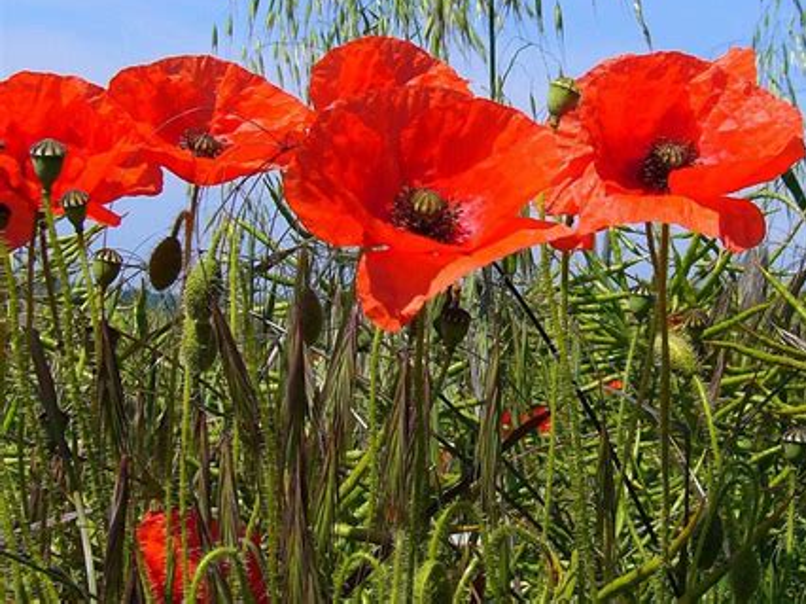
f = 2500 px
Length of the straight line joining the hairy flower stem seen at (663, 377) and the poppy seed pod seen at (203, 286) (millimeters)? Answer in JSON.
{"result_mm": 140}
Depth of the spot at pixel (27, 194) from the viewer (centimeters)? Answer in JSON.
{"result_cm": 80.4}
